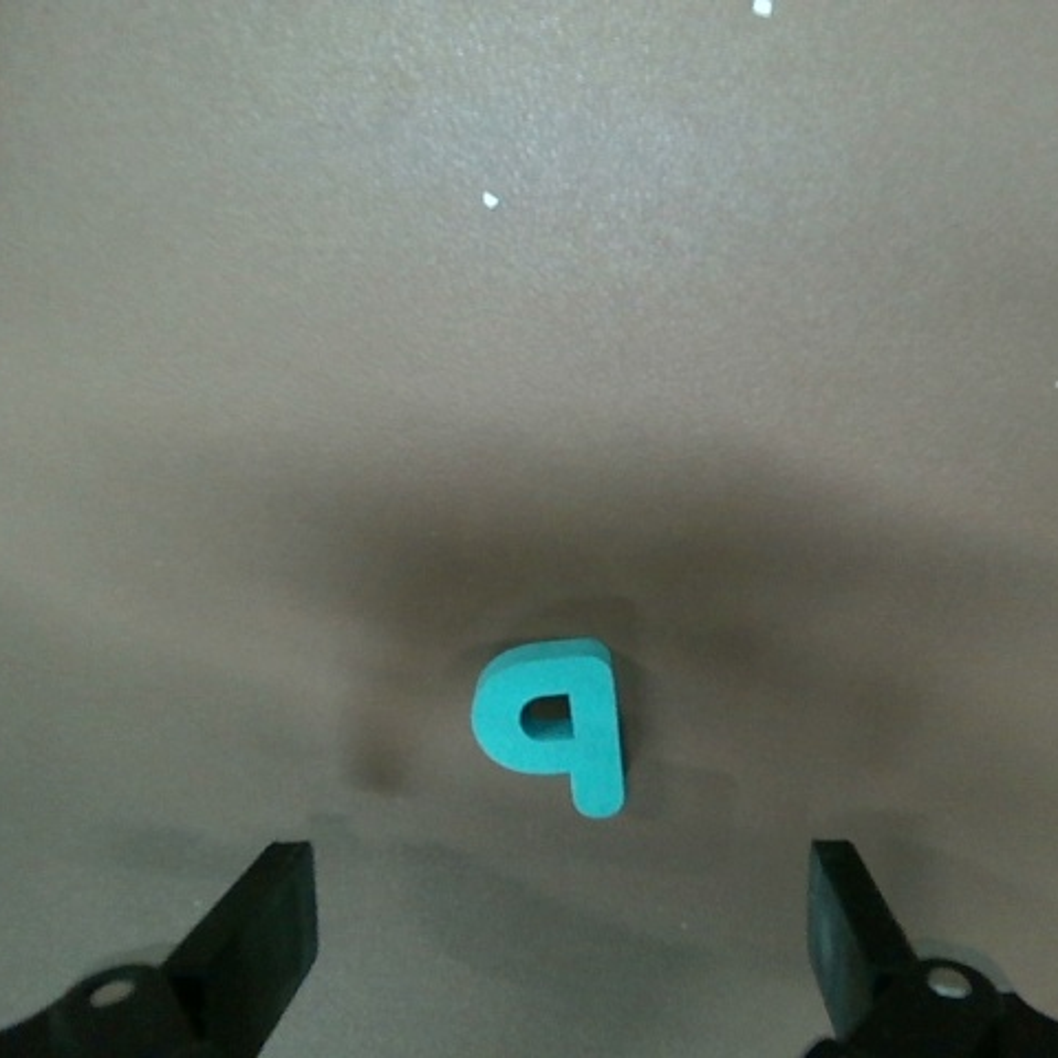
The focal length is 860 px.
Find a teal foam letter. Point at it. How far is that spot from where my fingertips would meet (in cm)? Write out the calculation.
Where the fingertips would meet: pixel (563, 861), depth ≈ 16.4 cm
Teal foam letter: pixel (578, 748), depth ≈ 14.9 cm
Ahead = object depth - fingertip depth = 14.9 - 16.4 = -1.5 cm
Right of the fingertips ≈ 0.4 cm
Down from the fingertips ≈ -2.6 cm
Straight-line distance = sqrt(ahead^2 + right^2 + down^2) = sqrt((-1.5)^2 + 0.4^2 + (-2.6)^2) = 3.0 cm
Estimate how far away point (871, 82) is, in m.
0.132
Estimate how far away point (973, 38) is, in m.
0.131
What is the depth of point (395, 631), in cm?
15.0
